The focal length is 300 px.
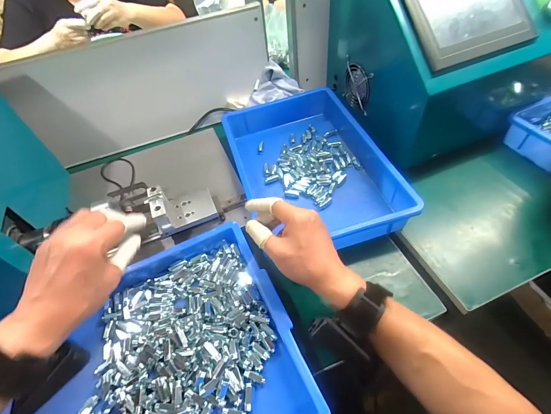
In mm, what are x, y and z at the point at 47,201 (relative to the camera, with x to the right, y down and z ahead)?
(-466, -11, 607)

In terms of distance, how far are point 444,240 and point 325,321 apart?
26.1 cm

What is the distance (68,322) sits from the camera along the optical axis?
28.4 centimetres

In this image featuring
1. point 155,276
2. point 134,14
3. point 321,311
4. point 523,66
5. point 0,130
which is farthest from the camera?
point 134,14

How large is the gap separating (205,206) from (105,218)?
0.163m

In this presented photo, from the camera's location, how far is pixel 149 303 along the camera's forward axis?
1.395 ft

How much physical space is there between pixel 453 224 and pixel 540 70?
39.2cm

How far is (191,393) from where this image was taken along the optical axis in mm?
348

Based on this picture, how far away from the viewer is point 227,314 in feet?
1.328

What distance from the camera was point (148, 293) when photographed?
445 mm

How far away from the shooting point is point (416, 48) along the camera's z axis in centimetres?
43.2

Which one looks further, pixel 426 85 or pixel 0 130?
pixel 0 130

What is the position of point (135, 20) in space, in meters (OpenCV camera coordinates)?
(-0.414, -0.550, 0.881)

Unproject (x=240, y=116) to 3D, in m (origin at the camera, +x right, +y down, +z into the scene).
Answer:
(-0.075, -0.195, 0.640)

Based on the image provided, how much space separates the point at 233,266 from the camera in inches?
17.63

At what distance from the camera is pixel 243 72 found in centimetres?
66.8

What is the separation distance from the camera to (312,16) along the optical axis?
0.599 meters

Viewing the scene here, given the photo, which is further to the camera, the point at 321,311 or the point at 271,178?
the point at 271,178

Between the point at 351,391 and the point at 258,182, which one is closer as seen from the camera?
the point at 351,391

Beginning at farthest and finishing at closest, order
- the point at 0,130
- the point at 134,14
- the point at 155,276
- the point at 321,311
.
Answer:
the point at 134,14, the point at 0,130, the point at 155,276, the point at 321,311

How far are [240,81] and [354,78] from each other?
262 mm

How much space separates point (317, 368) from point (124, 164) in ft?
1.698

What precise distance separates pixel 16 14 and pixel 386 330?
1285 mm
